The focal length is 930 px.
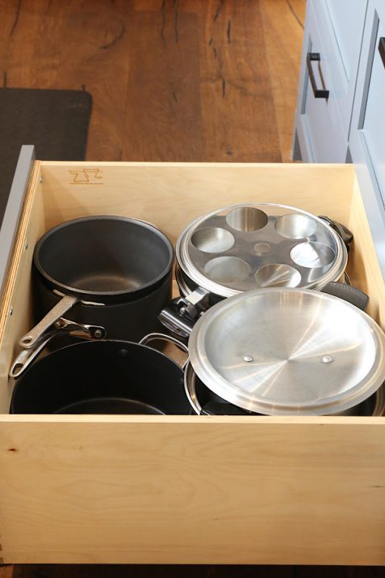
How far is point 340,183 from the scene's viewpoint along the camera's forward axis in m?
1.36

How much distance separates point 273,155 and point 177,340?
1.04 metres

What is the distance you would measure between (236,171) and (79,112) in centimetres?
103

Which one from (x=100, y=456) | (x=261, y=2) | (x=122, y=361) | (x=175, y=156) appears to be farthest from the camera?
(x=261, y=2)

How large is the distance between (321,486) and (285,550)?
0.36ft

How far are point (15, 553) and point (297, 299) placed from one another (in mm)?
452

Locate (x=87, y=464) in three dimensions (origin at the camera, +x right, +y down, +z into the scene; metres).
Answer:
(-0.11, 0.19, 0.99)

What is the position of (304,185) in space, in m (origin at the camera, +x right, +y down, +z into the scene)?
(0.16, -0.15, 1.36)

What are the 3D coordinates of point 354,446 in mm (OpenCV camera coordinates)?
(170, 165, 979)

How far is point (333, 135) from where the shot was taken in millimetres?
1547

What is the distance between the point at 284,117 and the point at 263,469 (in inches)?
57.6

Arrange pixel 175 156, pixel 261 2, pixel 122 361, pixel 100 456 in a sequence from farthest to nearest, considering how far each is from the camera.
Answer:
pixel 261 2 → pixel 175 156 → pixel 122 361 → pixel 100 456

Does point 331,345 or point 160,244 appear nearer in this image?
point 331,345

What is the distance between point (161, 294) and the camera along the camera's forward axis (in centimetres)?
125

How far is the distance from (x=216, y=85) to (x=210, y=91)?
1.4 inches

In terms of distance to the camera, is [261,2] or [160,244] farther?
[261,2]

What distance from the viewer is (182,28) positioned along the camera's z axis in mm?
2725

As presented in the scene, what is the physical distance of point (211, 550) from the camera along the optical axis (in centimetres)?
107

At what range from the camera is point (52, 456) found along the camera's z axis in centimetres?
98

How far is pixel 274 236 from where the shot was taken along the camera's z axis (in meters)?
1.31

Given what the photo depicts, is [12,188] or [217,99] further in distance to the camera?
[217,99]

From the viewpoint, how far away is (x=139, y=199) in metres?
1.36

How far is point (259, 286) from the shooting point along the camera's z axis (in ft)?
4.09
